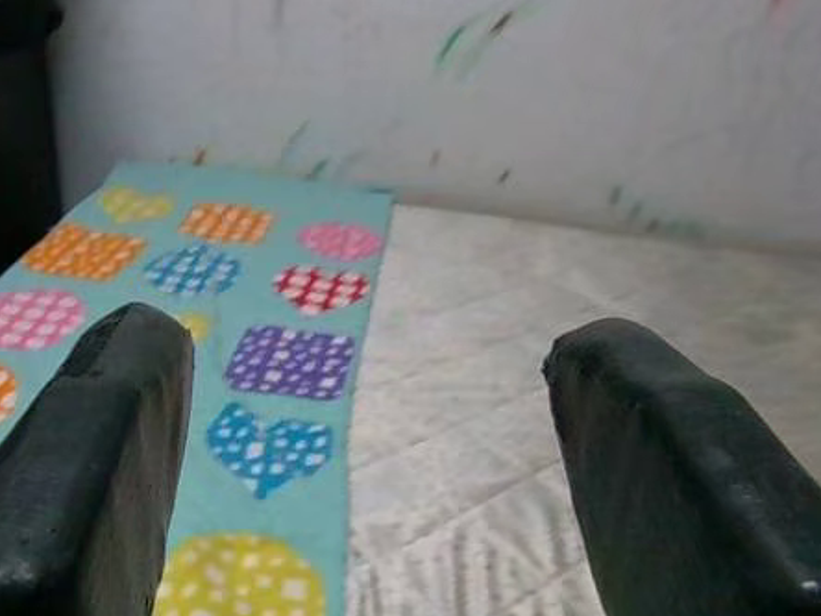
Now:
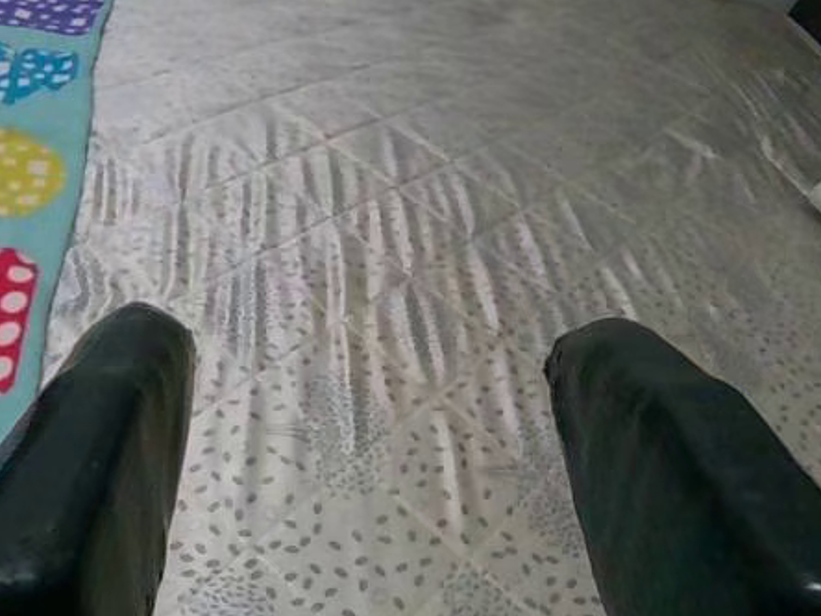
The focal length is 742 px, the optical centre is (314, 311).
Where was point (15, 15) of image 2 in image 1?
[266, 379]
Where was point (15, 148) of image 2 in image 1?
[269, 561]
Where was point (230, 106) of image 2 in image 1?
[499, 486]
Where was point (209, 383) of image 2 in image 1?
out of view
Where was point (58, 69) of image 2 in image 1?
[311, 446]
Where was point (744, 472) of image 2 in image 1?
on the gripper
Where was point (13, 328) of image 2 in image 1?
out of view
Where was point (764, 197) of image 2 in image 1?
out of view
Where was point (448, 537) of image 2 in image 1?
out of view
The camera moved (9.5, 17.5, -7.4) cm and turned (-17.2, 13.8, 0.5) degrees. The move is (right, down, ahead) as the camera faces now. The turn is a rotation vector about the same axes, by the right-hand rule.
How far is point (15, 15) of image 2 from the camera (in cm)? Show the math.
Match in image 1: (266, 379)
Lens distortion: small
Corrected for the turn = (266, 379) rotated by (17.2, -13.8, -0.5) degrees = (76, 152)
Shift in y = 152 - 15 = 137 px
Pixels from centre = 152 - 311 = -159 px
Depth = (focal length * move down - pixels from centre * move ahead) / shift = (742 * 17.5 - (-159) * (-7.4)) / 137 = (12985 - 1176.6) / 137 = 11808.4 / 137 = 86.2 cm
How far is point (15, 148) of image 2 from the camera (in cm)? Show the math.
Match in image 1: (269, 561)
Lens distortion: small
Corrected for the turn = (269, 561) rotated by (17.2, -13.8, -0.5) degrees = (91, 335)
Shift in y = 335 - 148 = 187 px
Pixels from centre = 335 - 311 = 24 px
Depth = (focal length * move down - pixels from centre * move ahead) / shift = (742 * 17.5 - 24 * (-7.4)) / 187 = (12985 - (-177.6)) / 187 = 13162.6 / 187 = 70.4 cm
